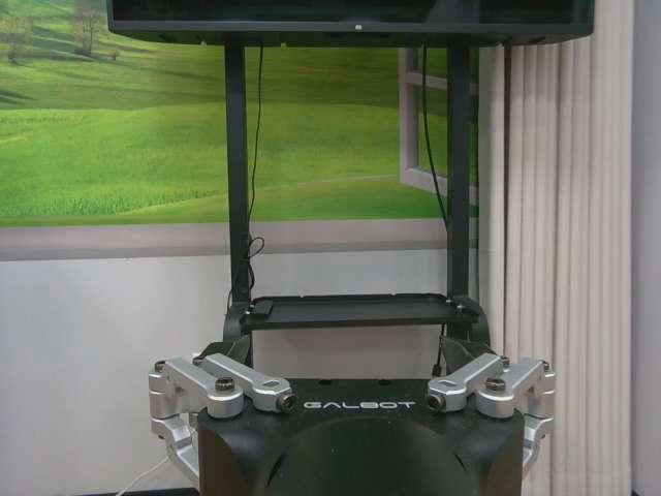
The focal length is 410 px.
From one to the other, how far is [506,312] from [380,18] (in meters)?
0.712

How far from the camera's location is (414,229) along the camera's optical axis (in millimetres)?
1080

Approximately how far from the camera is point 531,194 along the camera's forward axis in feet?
3.110

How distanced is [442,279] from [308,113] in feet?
1.861

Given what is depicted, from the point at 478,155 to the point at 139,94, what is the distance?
852 millimetres

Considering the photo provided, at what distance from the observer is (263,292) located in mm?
1062

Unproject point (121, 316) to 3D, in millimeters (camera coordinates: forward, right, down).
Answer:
(1029, -524, 169)

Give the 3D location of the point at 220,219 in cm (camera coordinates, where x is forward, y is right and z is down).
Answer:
(103.1, -26.9, -8.0)

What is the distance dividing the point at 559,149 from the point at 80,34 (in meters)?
1.183

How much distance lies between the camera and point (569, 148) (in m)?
0.950

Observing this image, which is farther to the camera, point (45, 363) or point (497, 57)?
point (45, 363)

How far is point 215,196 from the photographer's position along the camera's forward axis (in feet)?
3.365

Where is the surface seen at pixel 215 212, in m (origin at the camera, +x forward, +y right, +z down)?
(1.029, -0.281, -0.098)

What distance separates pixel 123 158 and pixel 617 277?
1252mm

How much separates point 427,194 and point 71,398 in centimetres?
106.9

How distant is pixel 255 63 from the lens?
100.1 centimetres

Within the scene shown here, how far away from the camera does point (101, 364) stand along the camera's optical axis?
3.396 ft

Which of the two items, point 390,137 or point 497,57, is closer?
point 497,57

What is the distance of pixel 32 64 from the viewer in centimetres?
96.3

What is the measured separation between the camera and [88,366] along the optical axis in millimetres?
1032
